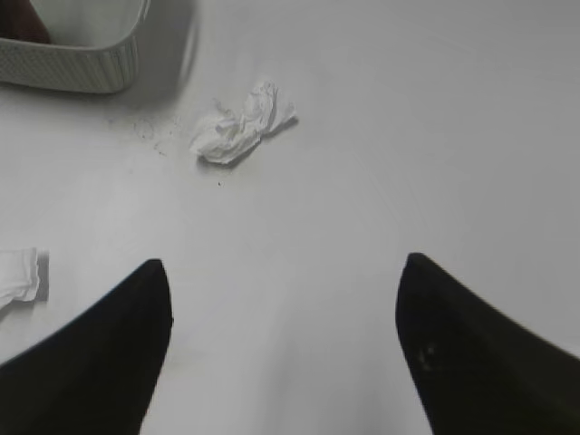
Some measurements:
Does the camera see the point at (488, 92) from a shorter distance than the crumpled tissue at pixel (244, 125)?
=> No
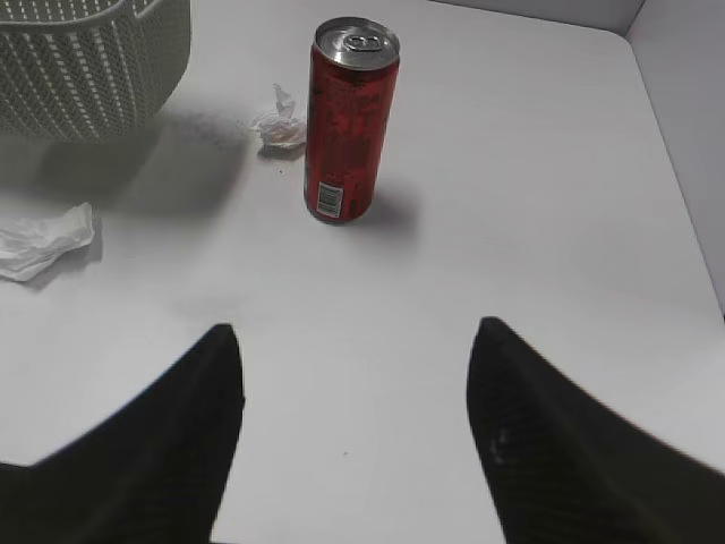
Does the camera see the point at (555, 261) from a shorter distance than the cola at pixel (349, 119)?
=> No
